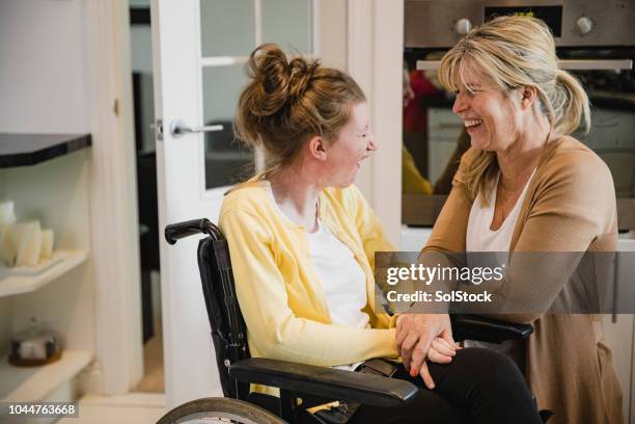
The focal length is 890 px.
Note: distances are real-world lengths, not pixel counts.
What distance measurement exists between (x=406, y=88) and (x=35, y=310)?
1191 mm

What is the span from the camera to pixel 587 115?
153cm

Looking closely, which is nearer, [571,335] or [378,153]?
[571,335]

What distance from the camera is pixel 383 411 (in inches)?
52.9

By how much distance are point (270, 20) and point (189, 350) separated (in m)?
0.86

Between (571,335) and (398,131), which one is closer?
(571,335)

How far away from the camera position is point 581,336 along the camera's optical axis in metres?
1.57

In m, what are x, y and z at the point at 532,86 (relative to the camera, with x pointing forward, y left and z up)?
(1.52, -0.36, 0.21)

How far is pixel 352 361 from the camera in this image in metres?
1.41

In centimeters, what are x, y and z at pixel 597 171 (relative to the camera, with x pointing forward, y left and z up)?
(146, -46, 7)

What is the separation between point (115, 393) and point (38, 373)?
0.24 metres

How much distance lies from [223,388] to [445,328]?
37 cm

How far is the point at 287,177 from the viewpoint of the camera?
1.48 m

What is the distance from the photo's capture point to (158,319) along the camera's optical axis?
3111 mm

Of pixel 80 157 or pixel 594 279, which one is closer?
pixel 594 279

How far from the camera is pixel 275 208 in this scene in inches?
56.3

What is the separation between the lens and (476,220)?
166 centimetres

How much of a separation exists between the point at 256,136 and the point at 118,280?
1.13 m

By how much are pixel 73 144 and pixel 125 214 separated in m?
0.26

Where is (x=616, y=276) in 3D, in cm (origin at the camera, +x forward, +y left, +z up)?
(213, -71, -15)

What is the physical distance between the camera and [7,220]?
2270mm
